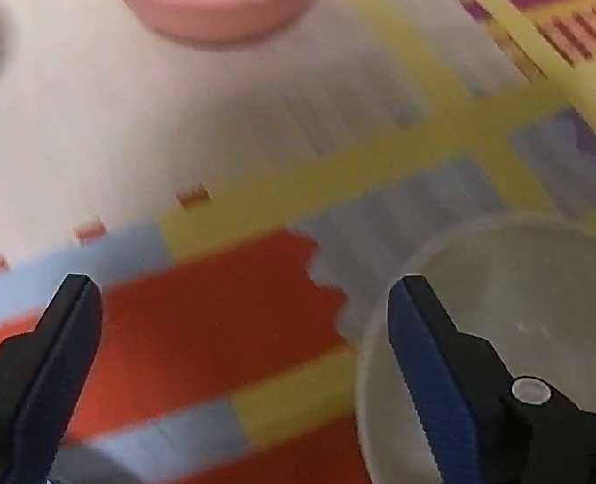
Q: Is the surface at (129, 203) less than 50 cm away from where the picture was taken?
A: yes
Q: What distance separates the surface at (73, 38) from the camera, in cm? Just the number.
A: 27.9
Q: Looking at this photo, what's the depth of the surface at (483, 236), in cm? Just the number.
A: 18.9
Q: Guess how far the surface at (338, 472) is from the lens. In cm, please. Just the number.
A: 19.6
